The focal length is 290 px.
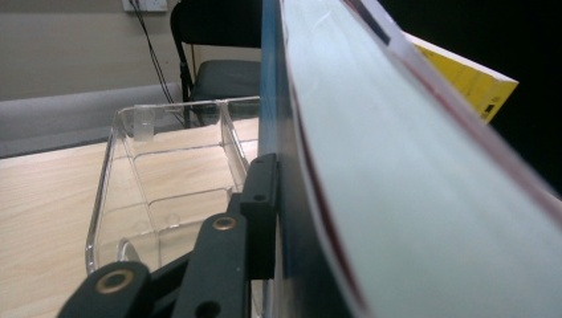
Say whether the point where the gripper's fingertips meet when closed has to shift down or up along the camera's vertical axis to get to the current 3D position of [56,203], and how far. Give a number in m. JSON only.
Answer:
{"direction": "down", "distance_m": 0.042}

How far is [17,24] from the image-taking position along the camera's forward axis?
1.07 metres

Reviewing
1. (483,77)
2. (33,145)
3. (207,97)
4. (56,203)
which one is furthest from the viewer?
(33,145)

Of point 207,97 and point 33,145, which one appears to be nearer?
point 207,97

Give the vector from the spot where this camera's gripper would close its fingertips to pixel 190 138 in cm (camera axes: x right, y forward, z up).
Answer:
(-9.0, 13.9, 2.6)

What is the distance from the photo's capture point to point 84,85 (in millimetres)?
1289

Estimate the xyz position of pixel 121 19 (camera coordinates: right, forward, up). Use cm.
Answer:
(-66.6, 118.7, 58.3)

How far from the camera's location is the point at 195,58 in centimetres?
140.7

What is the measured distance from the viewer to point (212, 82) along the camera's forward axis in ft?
3.59

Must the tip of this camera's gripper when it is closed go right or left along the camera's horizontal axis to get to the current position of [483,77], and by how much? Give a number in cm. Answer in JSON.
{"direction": "right", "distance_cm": 7.3}

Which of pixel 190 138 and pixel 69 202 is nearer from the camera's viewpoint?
pixel 190 138

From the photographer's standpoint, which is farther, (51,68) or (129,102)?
(129,102)

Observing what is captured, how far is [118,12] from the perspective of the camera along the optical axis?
1.17 metres

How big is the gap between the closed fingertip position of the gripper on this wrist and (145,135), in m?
0.17

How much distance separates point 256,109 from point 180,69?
0.85 metres

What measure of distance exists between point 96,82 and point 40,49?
21.8 cm

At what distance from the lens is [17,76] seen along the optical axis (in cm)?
116.6

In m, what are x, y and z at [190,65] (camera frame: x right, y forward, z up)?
(-0.451, 1.420, 0.464)

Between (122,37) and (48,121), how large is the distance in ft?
1.76

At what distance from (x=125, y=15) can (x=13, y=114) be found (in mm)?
664

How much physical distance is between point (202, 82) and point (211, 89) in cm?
6.2

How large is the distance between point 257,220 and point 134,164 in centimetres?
18.9

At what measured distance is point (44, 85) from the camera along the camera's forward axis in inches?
48.31

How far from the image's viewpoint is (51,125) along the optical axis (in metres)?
1.34

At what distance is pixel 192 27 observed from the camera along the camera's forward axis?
0.86m

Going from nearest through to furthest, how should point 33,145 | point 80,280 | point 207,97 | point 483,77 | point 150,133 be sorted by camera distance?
point 483,77
point 150,133
point 80,280
point 207,97
point 33,145

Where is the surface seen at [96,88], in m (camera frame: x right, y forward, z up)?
(-0.852, 1.314, 0.327)
